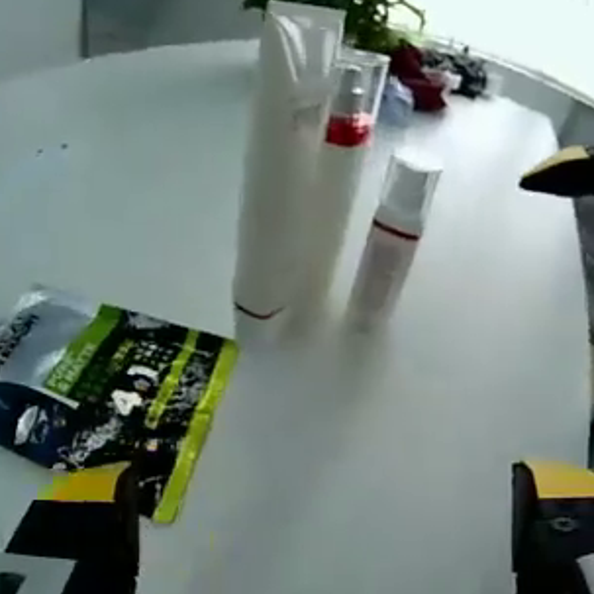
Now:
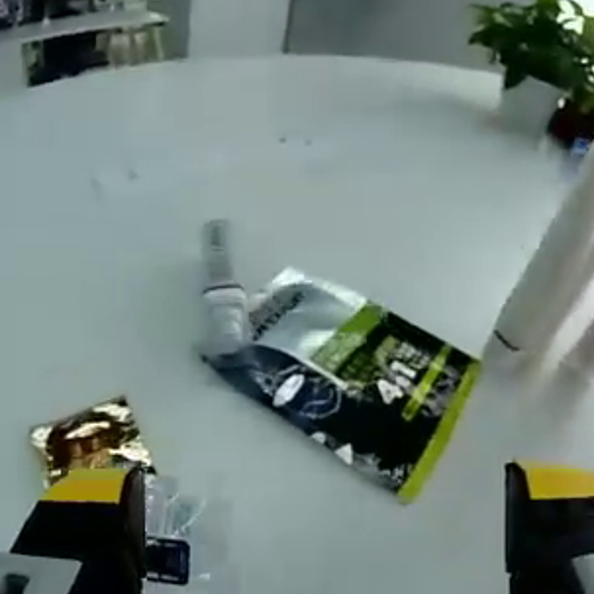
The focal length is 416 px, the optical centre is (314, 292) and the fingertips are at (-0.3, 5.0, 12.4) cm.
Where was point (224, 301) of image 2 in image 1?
out of view
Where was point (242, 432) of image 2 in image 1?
out of view
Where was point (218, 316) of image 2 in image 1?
out of view
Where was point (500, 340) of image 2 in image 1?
[242, 310]
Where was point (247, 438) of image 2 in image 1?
out of view
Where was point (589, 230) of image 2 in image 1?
[298, 152]
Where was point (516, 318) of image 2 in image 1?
[251, 281]
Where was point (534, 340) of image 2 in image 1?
[286, 300]
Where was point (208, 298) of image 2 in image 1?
out of view
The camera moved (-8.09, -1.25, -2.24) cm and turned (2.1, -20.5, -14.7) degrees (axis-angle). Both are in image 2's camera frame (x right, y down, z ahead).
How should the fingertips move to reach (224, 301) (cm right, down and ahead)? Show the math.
Match in image 1: out of view, so can't triangulate
Depth by eye ~ 24.7 cm
Right of the camera = (x - centre x) * depth / focal length = (224 - 314) * 24.7 / 416 = -5.3 cm
Down from the camera = (y - centre y) * depth / focal length = (301 - 292) * 24.7 / 416 = 0.5 cm
From the fingertips = (right, down, depth) - fingertips = (-5.3, 0.5, 24.7) - (-0.3, 5.0, 12.4) = (-5.0, -4.5, 12.3) cm
Would the fingertips close on that exact spot? no
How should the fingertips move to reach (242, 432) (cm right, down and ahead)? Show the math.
Match in image 1: out of view, so can't triangulate
Depth by eye ~ 21.4 cm
Right of the camera ~ -3.9 cm
Down from the camera ~ 7.6 cm
From the fingertips = (right, down, depth) - fingertips = (-3.9, 7.6, 21.4) - (-0.3, 5.0, 12.4) = (-3.6, 2.6, 9.0) cm
Would the fingertips close on that exact spot? no
